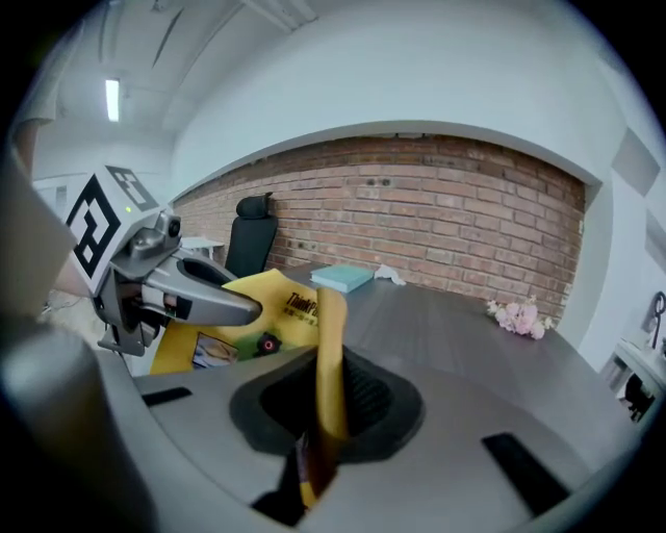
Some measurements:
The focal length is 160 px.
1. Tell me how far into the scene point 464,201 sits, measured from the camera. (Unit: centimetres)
50.4 centimetres.
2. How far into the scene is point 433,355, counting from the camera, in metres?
0.255 metres.
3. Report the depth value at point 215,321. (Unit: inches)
4.2 inches.
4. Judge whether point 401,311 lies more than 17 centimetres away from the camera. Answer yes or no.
Yes.
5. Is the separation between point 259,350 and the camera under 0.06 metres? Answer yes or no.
No.
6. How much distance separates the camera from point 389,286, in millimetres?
610 millimetres.
